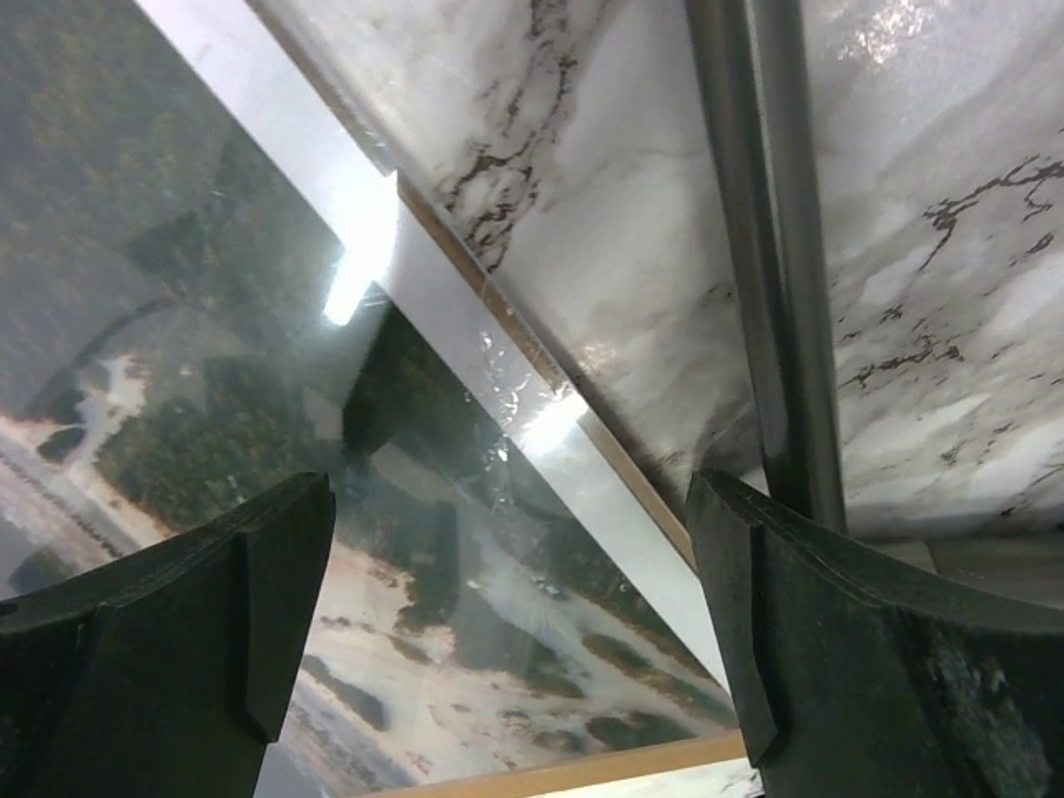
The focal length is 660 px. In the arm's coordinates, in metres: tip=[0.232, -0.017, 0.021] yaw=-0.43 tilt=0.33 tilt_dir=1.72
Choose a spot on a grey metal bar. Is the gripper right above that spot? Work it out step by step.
Grey metal bar: pixel (748, 42)
Going straight down, the gripper lands at: (515, 471)
Error right in the picture: about 0.038 m
Error up in the picture: about 0.090 m
Picture right, in the arm's axes = (cos(yaw), sin(yaw)) = (cos(-0.43), sin(-0.43)) = (0.909, -0.417)
Picture up, in the arm's axes = (-sin(yaw), cos(yaw)) = (0.417, 0.909)
Move = error right * picture right + error up * picture up = 0.038 * (0.909, -0.417) + 0.090 * (0.417, 0.909) = (0.072, 0.066) m
Goal = tip + move = (0.232, -0.017) + (0.072, 0.066) = (0.304, 0.049) m
Length of the move = sqrt(0.072^2 + 0.066^2) = 0.098 m
Lined up (within 0.02 m)? 0.098 >= 0.02, so no
